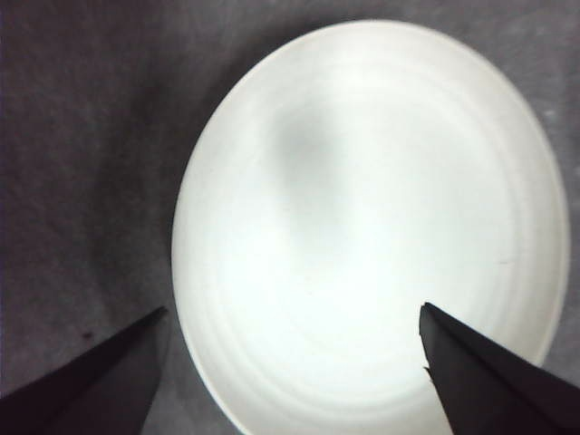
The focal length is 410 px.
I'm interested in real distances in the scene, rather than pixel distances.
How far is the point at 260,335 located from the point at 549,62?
23.3cm

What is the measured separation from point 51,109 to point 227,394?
13.3cm

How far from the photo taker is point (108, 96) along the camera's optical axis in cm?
16.9

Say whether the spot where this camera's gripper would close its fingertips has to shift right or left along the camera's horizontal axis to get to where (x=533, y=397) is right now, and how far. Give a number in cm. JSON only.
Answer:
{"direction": "right", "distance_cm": 4.1}

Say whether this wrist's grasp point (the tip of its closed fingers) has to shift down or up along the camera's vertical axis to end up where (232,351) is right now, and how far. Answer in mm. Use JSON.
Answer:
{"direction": "down", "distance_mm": 27}

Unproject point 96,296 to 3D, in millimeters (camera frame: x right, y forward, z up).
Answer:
(-81, 168, -32)

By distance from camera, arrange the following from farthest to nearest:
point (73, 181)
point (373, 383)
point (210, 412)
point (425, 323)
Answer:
point (373, 383) → point (210, 412) → point (73, 181) → point (425, 323)

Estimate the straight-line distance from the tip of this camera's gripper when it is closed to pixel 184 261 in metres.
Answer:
0.06

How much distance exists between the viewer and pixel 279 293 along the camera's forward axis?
192 mm

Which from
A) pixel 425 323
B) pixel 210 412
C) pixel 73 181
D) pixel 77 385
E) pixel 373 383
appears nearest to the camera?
pixel 77 385

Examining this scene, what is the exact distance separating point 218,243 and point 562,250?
182mm

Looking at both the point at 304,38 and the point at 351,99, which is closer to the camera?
the point at 304,38

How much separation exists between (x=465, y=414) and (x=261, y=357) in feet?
0.35

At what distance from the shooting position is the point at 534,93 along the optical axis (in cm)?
24.6

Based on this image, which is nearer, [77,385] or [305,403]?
[77,385]

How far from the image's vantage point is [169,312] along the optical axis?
0.18 metres

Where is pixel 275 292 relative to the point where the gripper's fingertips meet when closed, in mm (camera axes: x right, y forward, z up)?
(-11, 68, -5)

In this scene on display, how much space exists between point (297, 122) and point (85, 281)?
0.11 metres

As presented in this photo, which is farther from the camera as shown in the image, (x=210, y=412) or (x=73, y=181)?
(x=210, y=412)

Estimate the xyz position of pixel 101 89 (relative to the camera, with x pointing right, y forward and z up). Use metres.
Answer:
(-0.079, 0.168, 0.052)

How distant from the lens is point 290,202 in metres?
0.19

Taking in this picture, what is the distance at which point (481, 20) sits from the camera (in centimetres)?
23.2

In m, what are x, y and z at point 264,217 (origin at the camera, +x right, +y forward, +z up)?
(-0.015, 0.189, 0.000)

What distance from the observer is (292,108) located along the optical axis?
189 mm

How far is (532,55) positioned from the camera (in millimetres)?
245

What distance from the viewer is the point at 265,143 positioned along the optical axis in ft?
0.61

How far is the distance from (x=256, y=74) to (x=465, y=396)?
0.435ft
